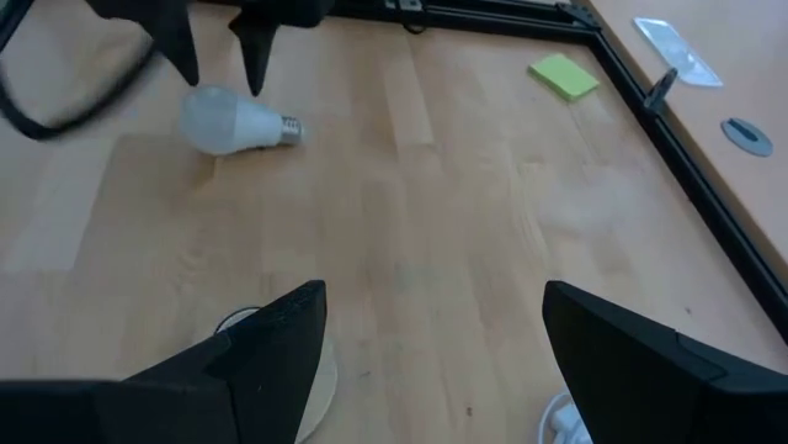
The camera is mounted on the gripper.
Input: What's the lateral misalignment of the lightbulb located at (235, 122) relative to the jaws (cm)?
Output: Left: 14 centimeters
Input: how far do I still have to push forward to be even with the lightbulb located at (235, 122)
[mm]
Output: 233 millimeters
